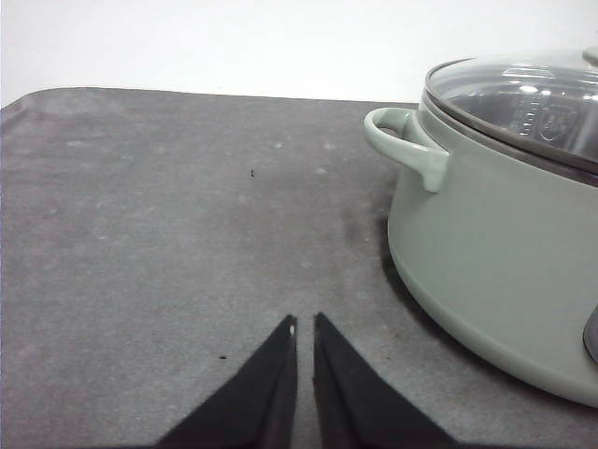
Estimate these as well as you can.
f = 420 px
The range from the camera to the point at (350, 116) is 25.7 inches.
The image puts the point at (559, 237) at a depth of 7.5 inches.
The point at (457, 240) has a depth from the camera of 9.2 inches.
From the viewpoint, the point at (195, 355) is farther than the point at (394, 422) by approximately 7.5 inches.
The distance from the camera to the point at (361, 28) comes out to 26.3 inches.
